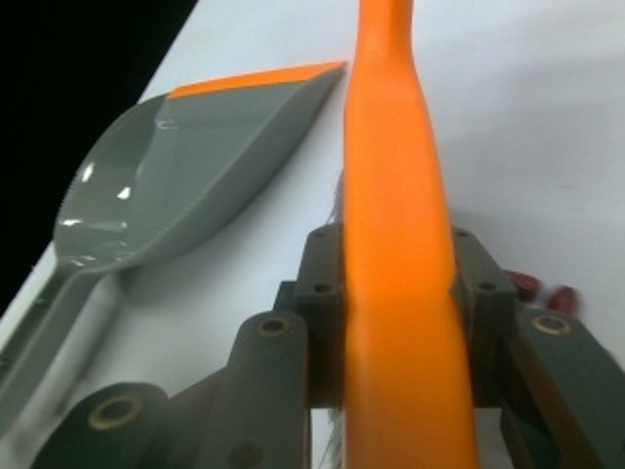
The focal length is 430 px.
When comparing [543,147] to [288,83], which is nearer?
[543,147]

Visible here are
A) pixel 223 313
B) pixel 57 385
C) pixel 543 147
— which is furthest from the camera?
pixel 57 385

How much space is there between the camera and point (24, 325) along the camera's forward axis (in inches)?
8.63

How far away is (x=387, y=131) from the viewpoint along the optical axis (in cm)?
9.1

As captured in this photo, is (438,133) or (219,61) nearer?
(438,133)

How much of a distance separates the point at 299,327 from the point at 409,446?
25 mm

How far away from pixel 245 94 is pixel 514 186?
180mm

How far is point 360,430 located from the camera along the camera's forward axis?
0.223 ft

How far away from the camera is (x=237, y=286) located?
0.192 m

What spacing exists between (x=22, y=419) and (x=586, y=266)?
300mm

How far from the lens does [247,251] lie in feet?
0.653

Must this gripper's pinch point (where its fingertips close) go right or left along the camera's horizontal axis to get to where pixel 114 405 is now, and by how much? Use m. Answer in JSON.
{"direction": "left", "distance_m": 0.047}

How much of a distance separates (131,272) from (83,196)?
0.064 meters

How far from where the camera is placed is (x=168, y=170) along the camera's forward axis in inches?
11.11

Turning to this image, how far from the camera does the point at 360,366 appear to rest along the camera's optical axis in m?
0.073

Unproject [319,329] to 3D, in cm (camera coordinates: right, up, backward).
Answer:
(0.1, -1.7, -7.7)

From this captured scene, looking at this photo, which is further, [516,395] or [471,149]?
[471,149]

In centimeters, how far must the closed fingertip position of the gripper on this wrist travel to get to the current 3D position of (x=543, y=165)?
6.2

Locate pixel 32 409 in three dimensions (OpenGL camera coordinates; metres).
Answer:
(-0.160, -0.101, -0.257)

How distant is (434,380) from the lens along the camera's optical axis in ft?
0.228

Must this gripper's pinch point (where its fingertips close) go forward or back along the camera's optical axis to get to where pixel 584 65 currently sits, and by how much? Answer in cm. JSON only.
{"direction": "forward", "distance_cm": 2.0}

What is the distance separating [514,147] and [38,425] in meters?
0.277

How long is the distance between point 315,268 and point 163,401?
0.037 m

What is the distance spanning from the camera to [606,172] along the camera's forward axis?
112 mm

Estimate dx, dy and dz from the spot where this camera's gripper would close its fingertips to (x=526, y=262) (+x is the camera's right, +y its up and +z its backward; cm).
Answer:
(4.2, 0.0, -0.5)

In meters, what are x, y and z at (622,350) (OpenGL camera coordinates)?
(0.073, -0.027, -0.093)

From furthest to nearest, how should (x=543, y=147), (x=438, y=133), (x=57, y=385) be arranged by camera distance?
1. (x=57, y=385)
2. (x=438, y=133)
3. (x=543, y=147)
